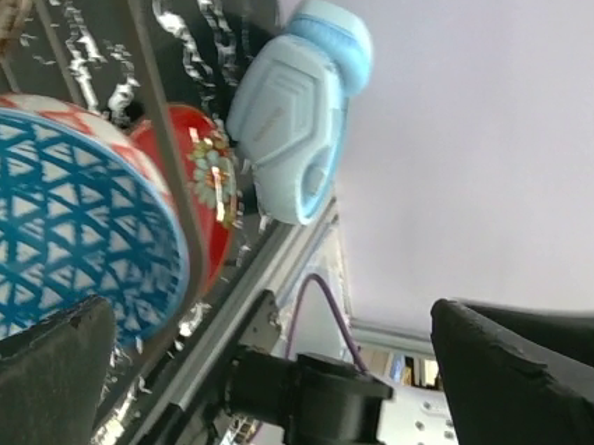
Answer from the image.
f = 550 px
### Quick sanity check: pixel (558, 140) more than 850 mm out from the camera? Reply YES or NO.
NO

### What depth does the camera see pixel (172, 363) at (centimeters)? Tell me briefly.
From the viewpoint of this photo, pixel (172, 363) is 45.0 cm away.

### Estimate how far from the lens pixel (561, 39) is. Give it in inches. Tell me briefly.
In camera coordinates, pixel (561, 39) has a depth of 20.8 in.

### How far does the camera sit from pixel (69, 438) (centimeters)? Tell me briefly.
From the viewpoint of this photo, pixel (69, 438) is 11.3 cm away.

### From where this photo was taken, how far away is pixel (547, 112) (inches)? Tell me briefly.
The estimated depth of pixel (547, 112) from the camera is 22.6 in.

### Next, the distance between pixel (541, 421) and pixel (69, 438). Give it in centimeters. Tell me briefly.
A straight line from pixel (541, 421) to pixel (69, 438) would be 9.3 cm long.

